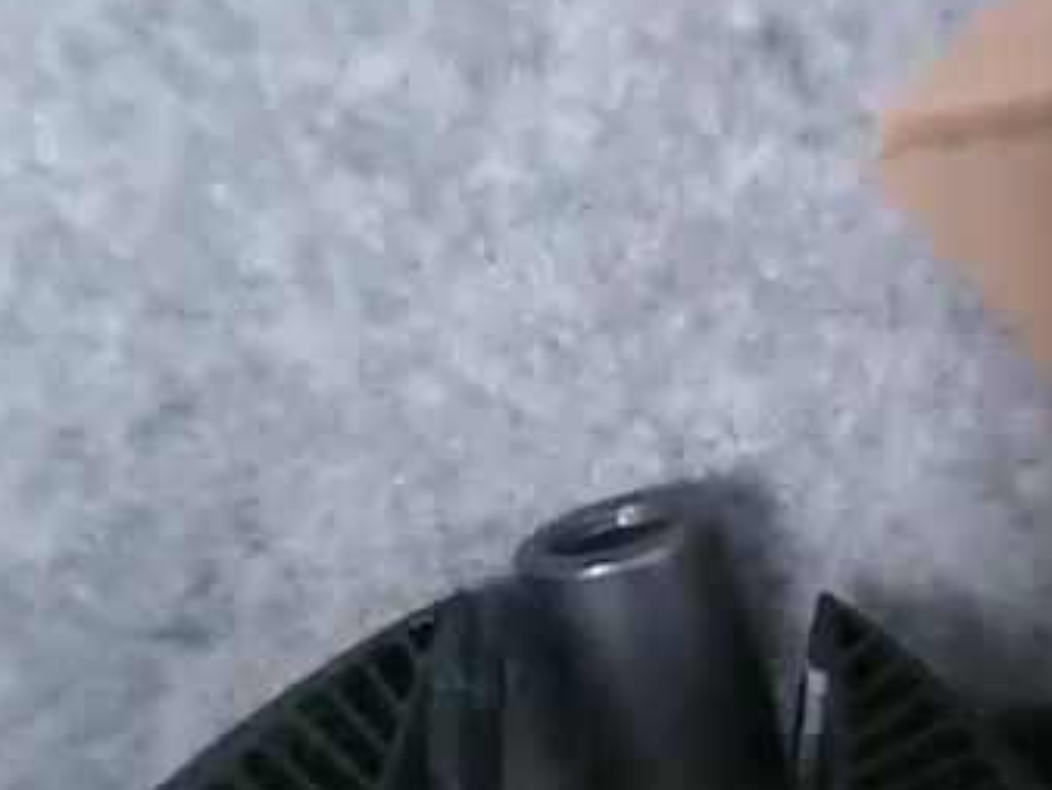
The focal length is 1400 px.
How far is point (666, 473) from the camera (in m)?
0.13
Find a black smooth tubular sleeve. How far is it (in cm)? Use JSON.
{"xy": [663, 754], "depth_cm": 11.3}
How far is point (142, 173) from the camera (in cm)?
11.7
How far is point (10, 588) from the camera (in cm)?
12.0
